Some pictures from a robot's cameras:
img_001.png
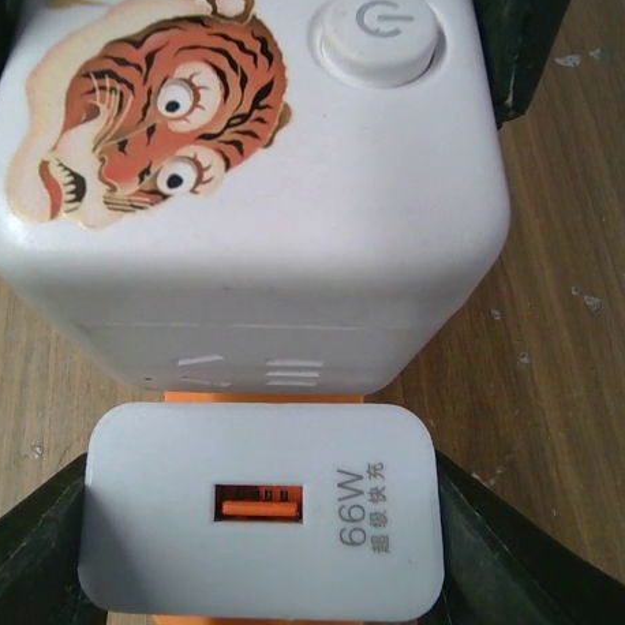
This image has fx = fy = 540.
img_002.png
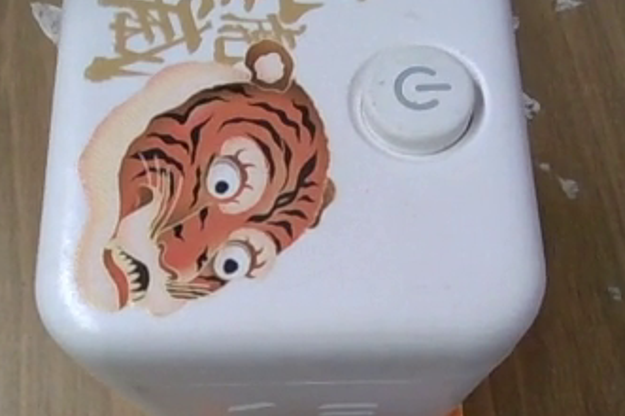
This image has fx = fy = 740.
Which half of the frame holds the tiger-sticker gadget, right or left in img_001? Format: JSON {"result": "left"}
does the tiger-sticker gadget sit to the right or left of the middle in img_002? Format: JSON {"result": "left"}
